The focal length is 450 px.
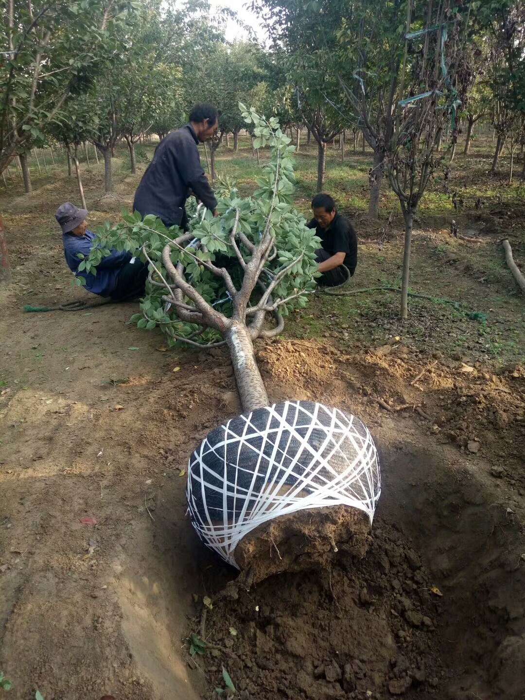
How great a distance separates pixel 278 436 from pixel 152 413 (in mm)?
1519

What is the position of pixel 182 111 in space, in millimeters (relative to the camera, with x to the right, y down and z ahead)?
(-3228, -9586, 18203)

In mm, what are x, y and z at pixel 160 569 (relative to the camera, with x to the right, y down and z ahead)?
(-512, 1104, 2281)

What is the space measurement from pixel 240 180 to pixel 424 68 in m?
13.9

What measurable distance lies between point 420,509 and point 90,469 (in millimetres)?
1993

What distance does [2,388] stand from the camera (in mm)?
4027

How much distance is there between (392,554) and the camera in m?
2.41

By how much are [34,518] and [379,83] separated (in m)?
6.76

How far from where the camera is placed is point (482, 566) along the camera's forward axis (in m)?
2.16

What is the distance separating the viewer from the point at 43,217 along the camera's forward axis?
12.1 metres

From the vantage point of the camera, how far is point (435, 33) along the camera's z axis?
3975 millimetres

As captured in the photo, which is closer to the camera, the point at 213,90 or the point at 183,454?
the point at 183,454

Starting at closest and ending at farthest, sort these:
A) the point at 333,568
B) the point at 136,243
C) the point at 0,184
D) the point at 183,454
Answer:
the point at 333,568
the point at 183,454
the point at 136,243
the point at 0,184

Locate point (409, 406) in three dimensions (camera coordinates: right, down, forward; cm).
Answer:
(104, 40, 320)

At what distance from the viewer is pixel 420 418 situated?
309cm

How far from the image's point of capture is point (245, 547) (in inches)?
78.5

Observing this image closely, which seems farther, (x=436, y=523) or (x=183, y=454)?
(x=183, y=454)

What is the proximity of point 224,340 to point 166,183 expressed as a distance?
2188 mm

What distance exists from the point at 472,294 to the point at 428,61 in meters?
2.70

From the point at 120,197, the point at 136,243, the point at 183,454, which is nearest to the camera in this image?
the point at 183,454

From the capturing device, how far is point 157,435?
3.09m

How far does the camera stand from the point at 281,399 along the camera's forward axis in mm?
3168

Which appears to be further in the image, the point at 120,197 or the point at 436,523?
the point at 120,197
